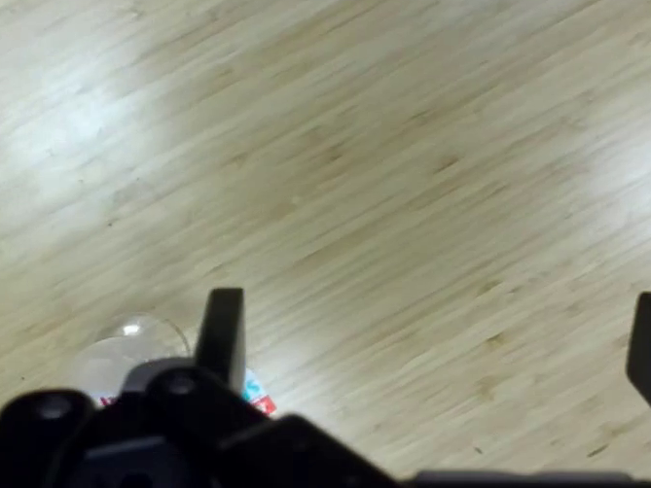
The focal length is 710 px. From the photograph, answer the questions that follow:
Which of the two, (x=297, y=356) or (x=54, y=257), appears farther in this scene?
(x=297, y=356)

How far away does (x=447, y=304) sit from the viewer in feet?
1.58

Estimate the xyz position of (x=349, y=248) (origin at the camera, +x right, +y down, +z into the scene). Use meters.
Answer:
(0.015, 0.003, 0.461)

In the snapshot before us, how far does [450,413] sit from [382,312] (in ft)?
0.30

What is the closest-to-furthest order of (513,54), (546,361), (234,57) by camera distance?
(234,57), (513,54), (546,361)

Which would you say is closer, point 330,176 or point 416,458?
point 330,176

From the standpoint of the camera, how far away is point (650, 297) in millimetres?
158

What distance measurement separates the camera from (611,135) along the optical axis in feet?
1.56

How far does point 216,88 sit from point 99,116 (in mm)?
70

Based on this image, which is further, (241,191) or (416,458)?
(416,458)

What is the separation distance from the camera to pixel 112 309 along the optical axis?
1.451ft

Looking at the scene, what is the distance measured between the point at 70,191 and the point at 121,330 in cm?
9.2

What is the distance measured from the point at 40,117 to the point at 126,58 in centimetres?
6.0

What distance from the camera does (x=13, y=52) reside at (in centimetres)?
39.9

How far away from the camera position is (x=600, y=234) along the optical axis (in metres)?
0.49

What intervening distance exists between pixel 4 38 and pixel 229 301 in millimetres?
324

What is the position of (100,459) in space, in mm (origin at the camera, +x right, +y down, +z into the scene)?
(-34, 33, 108)

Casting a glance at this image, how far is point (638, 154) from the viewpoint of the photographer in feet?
1.58

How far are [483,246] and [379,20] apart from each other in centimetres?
16.2

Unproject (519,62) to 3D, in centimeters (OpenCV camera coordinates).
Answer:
(12.2, -11.5, 45.1)

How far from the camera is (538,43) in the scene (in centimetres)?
45.0

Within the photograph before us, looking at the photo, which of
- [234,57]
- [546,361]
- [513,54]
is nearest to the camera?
[234,57]

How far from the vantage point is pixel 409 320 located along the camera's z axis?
0.48 m
